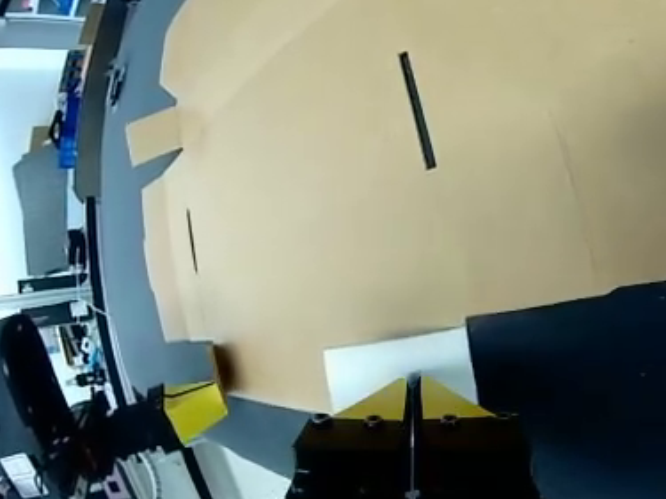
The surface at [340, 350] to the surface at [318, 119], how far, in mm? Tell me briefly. The distance from the surface at [340, 350] to the surface at [318, 119] is 93 mm.
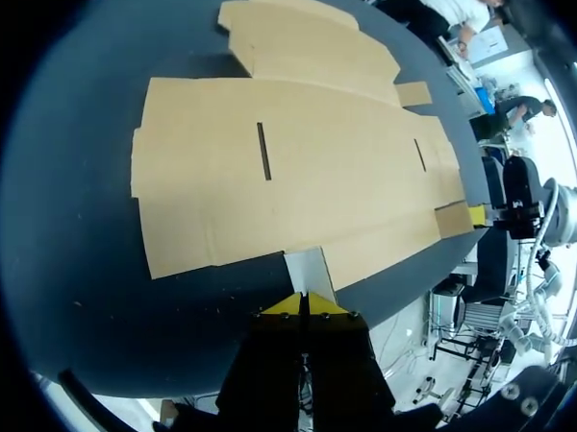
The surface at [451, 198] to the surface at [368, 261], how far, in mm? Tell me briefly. The distance from the surface at [451, 198] to the surface at [368, 261] is 200 mm.
